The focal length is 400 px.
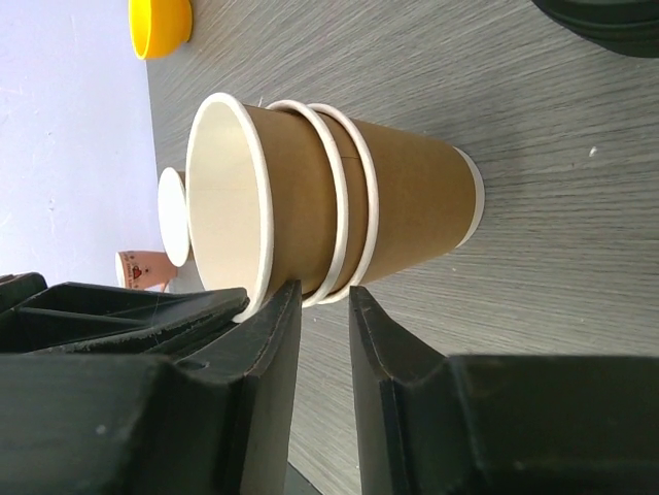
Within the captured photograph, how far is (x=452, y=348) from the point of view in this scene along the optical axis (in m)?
0.237

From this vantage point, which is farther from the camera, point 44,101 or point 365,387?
point 44,101

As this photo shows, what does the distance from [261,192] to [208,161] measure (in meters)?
0.068

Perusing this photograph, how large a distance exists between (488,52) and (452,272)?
0.383 ft

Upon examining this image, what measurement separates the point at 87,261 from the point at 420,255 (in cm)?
75.8

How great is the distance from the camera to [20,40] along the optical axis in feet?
2.214

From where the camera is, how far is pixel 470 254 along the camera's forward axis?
0.724ft

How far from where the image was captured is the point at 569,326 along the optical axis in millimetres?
182

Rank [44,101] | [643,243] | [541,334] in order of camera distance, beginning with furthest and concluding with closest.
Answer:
[44,101] → [541,334] → [643,243]

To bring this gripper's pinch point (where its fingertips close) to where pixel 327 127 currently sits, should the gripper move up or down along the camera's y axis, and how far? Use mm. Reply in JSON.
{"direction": "up", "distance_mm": 61}

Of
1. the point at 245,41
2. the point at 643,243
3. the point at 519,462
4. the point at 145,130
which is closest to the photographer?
the point at 519,462

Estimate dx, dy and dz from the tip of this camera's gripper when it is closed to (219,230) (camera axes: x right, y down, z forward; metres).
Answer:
(-0.049, -0.026, 0.040)

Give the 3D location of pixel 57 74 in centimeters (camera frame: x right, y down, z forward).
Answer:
(-48.5, -30.5, 70.6)

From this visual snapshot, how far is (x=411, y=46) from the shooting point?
23.8 centimetres

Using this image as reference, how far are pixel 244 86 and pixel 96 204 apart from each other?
1.631 ft

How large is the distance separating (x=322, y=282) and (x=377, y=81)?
0.558ft

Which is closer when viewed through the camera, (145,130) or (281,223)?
(281,223)

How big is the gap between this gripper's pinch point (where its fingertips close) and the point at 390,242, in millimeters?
34

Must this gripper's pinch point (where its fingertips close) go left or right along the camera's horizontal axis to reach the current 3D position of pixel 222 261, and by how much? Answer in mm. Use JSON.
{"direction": "left", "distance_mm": 47}

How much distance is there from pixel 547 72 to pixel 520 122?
0.023 meters

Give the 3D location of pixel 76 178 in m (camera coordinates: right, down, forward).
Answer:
(-0.468, -0.125, 0.734)

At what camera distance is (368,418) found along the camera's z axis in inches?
3.02

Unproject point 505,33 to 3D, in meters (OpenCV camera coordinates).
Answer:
(0.083, -0.102, 0.191)

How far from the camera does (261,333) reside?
95 millimetres

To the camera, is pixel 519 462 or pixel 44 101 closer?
pixel 519 462

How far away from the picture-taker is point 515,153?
0.635 ft

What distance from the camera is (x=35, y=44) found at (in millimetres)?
686
